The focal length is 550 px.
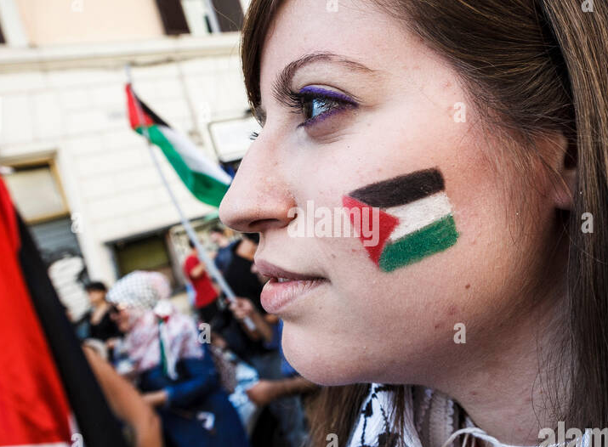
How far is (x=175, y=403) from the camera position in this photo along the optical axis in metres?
2.90

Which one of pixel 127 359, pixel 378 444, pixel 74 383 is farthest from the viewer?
pixel 127 359

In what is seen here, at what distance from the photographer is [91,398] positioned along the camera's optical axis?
1687 millimetres

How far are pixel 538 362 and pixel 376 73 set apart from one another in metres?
0.63

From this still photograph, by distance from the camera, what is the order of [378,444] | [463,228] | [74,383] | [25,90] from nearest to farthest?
1. [463,228]
2. [378,444]
3. [74,383]
4. [25,90]

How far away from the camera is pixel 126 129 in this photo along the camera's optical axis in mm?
6426

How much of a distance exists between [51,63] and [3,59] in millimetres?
435

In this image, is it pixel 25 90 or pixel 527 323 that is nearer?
pixel 527 323

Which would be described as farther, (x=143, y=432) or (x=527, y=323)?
(x=143, y=432)

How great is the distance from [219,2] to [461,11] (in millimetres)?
6569

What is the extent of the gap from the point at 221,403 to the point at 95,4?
4866 millimetres

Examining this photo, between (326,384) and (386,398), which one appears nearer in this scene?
(326,384)

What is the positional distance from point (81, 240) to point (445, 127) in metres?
5.77

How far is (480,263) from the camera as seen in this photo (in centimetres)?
95

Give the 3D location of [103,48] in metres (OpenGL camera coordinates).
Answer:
(-2.17, 1.89, -6.29)

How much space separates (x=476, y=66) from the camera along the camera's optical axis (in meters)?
1.01

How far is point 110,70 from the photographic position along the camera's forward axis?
251 inches

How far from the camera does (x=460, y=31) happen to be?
1.01 metres

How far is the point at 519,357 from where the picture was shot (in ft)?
3.43

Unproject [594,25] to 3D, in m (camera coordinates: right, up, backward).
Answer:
(0.53, 0.36, -1.00)

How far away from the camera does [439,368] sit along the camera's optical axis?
104 cm

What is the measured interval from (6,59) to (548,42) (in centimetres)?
592

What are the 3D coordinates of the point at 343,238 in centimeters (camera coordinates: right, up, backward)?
(7, -3, -97)
